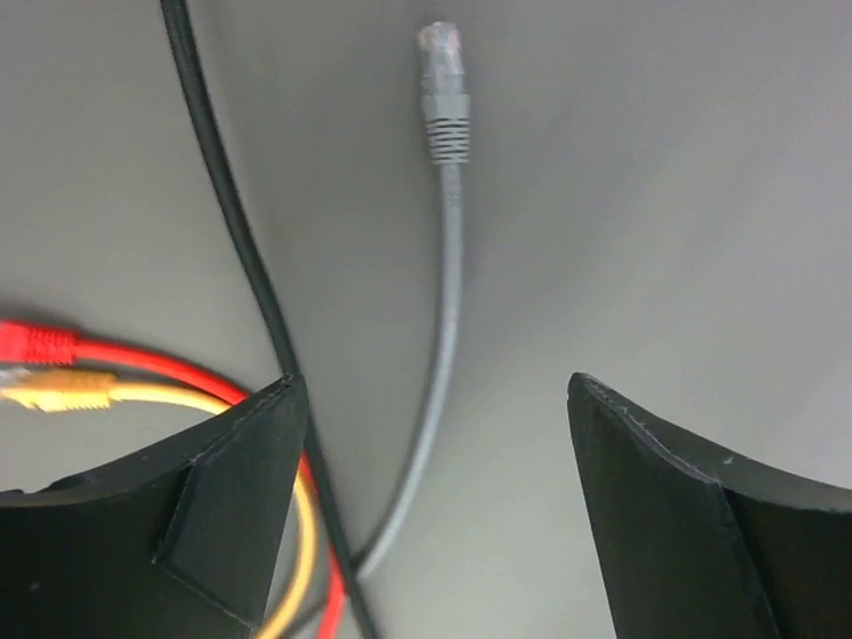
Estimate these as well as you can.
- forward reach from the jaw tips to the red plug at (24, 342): 3 cm
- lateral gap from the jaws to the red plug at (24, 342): 15 cm to the left
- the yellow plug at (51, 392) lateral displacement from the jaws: 14 cm to the left
